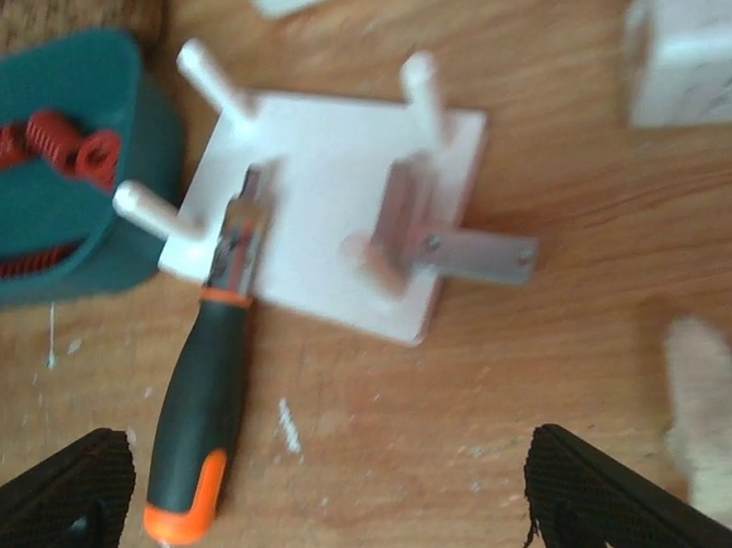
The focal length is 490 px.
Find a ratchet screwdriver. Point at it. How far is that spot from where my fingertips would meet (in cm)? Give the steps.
Where the fingertips would meet: at (329, 449), depth ≈ 9.6 cm
Ratchet screwdriver: at (200, 412), depth ≈ 22.9 cm
Ahead = object depth − fingertip depth = 22.9 − 9.6 = 13.3 cm
Right of the fingertips ≈ -5.9 cm
Down from the fingertips ≈ 2.9 cm
Distance = √(ahead² + right² + down²) = √(13.3² + (-5.9)² + 2.9²) = 14.8 cm
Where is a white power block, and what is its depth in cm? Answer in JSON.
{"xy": [677, 74], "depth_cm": 19.1}
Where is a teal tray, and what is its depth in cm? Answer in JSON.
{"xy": [19, 211], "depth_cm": 36.3}
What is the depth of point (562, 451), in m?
0.080
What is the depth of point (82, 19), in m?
0.318
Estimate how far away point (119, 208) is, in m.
0.244
